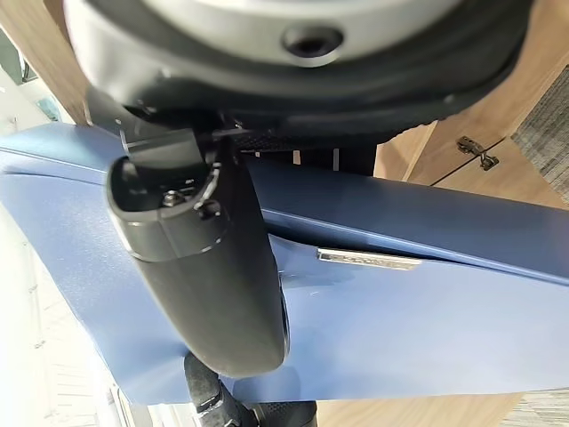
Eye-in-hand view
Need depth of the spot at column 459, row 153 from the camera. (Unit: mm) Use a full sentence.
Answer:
The spot at column 459, row 153 is at a depth of 621 mm.
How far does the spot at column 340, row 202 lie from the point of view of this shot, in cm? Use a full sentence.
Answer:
The distance between the lens and the spot at column 340, row 202 is 10.5 cm.
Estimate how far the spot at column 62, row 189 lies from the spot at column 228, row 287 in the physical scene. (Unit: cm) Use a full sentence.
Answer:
A string stretched from the spot at column 228, row 287 to the spot at column 62, row 189 would measure 8.0 cm.
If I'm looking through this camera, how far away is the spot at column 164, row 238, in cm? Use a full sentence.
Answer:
The estimated depth of the spot at column 164, row 238 from the camera is 5.6 cm.
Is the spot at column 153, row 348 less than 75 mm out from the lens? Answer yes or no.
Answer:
No
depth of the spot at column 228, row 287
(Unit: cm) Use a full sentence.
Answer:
The camera sees the spot at column 228, row 287 at a depth of 6.6 cm.
